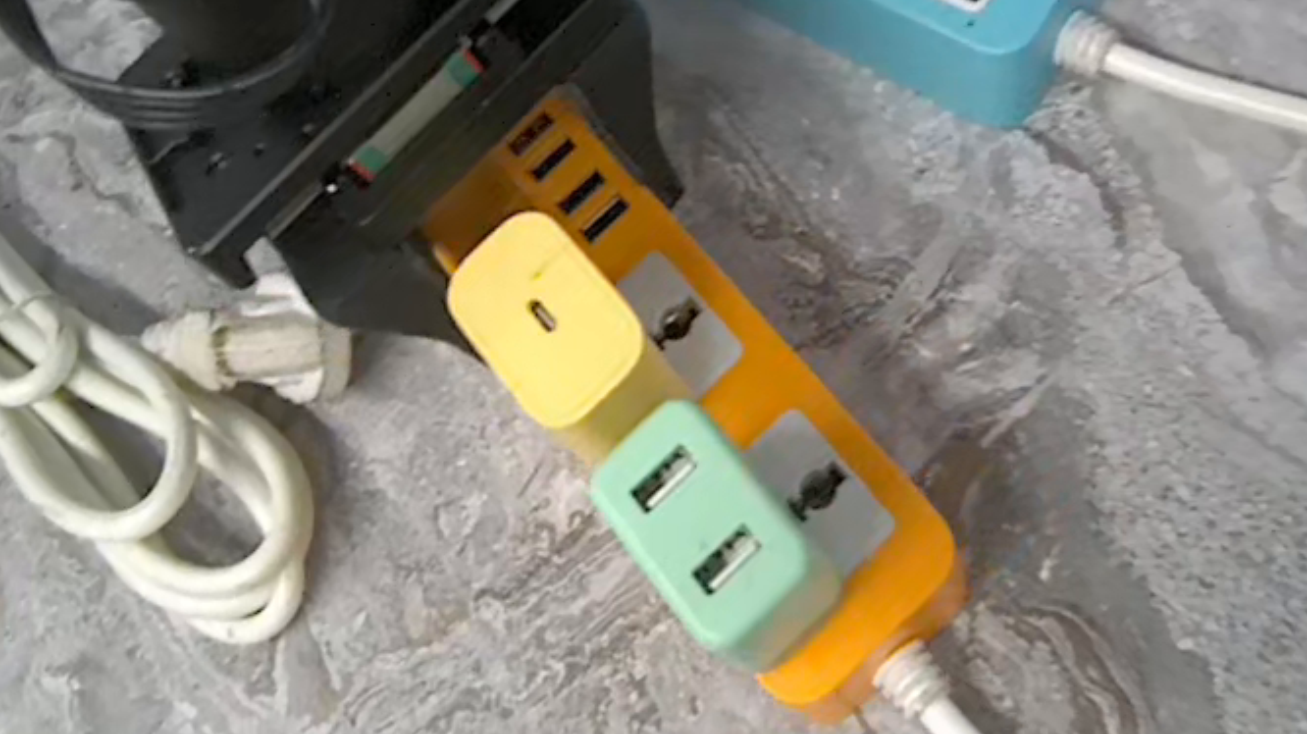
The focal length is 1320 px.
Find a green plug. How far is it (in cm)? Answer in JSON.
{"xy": [703, 532], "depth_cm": 23.9}
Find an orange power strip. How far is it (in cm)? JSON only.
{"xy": [864, 634], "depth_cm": 26.3}
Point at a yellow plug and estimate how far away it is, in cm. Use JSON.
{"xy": [550, 320], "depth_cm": 25.6}
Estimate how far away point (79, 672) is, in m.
0.333
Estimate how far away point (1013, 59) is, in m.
0.310
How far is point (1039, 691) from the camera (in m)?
0.284
